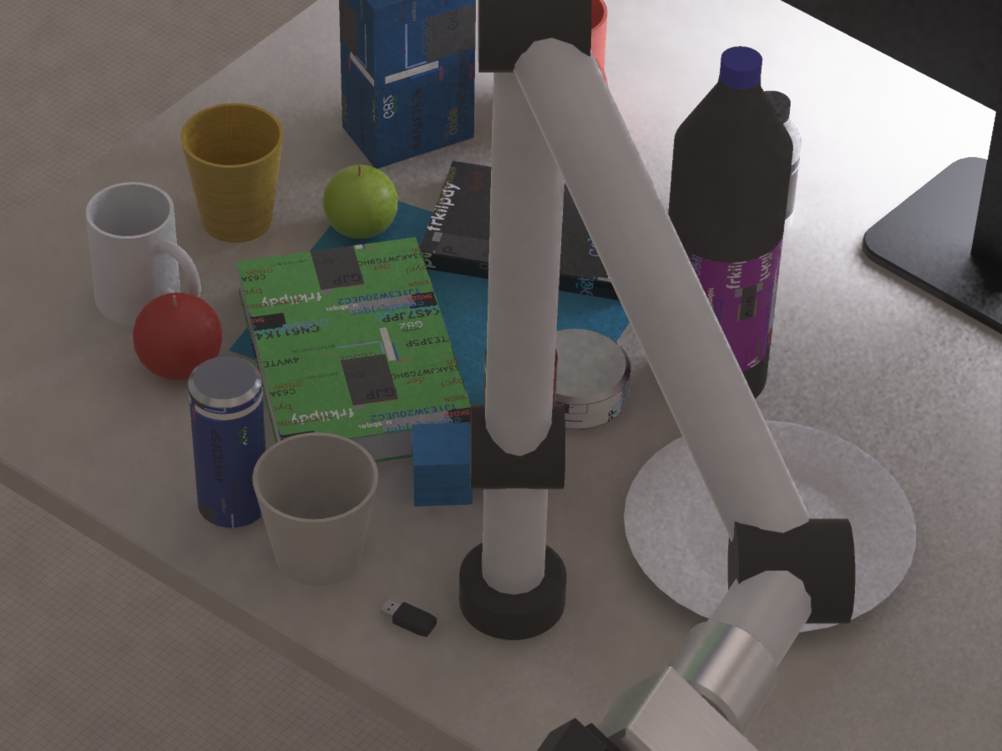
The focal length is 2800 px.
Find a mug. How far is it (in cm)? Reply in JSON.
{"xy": [134, 249], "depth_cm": 219.7}
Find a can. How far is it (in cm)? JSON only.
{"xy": [590, 378], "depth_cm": 216.5}
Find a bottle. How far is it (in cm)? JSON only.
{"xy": [735, 205], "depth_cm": 204.6}
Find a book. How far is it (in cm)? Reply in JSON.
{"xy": [352, 345], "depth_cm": 219.5}
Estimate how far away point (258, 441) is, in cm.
204.1
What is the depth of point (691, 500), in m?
2.11
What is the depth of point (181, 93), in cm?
363.4
